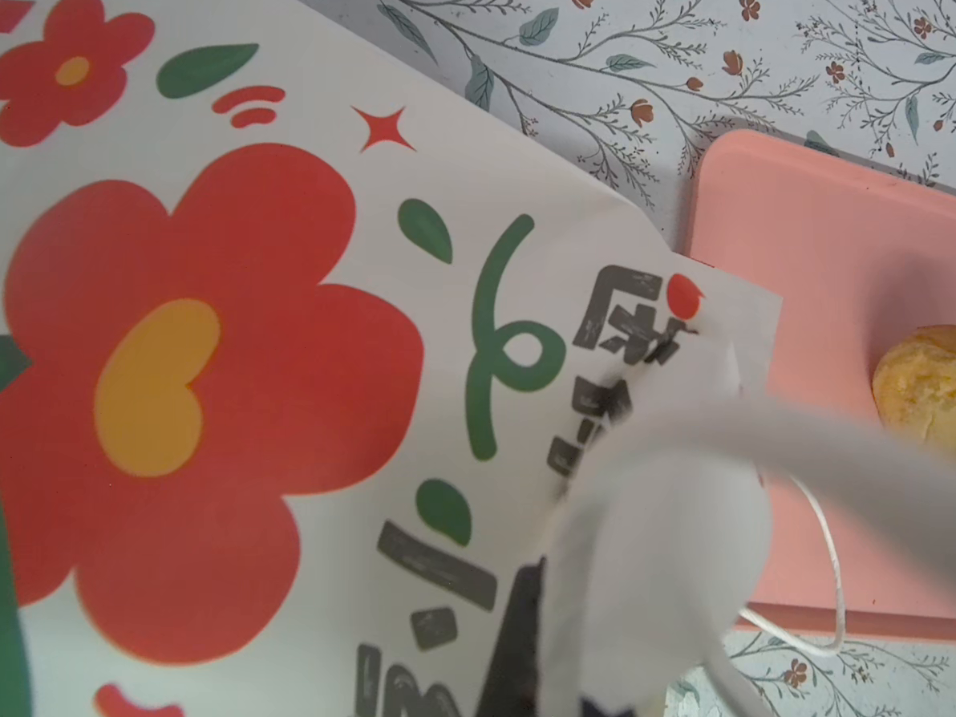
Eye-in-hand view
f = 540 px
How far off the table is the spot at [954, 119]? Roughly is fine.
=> 0 mm
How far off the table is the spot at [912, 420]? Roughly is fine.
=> 36 mm
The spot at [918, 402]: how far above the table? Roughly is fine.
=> 41 mm
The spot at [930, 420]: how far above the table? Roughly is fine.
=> 47 mm
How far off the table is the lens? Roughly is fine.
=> 291 mm
